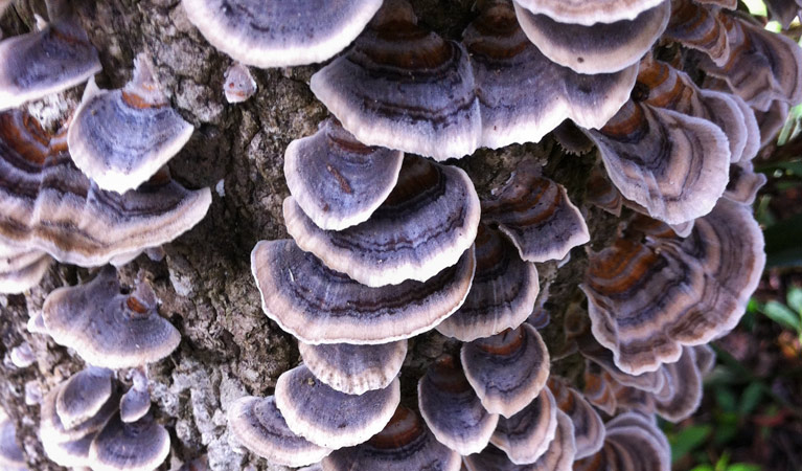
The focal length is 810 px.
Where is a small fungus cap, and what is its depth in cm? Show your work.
Location: (351, 300)
Edge pixels: (259, 290), (458, 307)
Size in pixels = sqrt((458 - 259)^2 + (307 - 290)^2) = 200 px
Physical size ≈ 5.1 cm
Depth = focal length * physical size / size in pixels = 810 * 5.1 / 200 = 20.7 cm
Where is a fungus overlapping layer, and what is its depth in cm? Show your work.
Location: (398, 228)
Edge pixels: (302, 249), (478, 205)
Size in pixels = sqrt((478 - 302)^2 + (249 - 205)^2) = 181 px
Physical size ≈ 4.4 cm
Depth = focal length * physical size / size in pixels = 810 * 4.4 / 181 = 19.7 cm
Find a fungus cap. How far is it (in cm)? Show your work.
Location: (125, 131)
Edge pixels: (88, 176), (160, 89)
Size in pixels = sqrt((160 - 88)^2 + (176 - 89)^2) = 113 px
Physical size ≈ 2.8 cm
Depth = focal length * physical size / size in pixels = 810 * 2.8 / 113 = 20.1 cm
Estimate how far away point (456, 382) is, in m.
0.247
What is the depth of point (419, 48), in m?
0.190
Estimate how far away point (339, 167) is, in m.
0.198
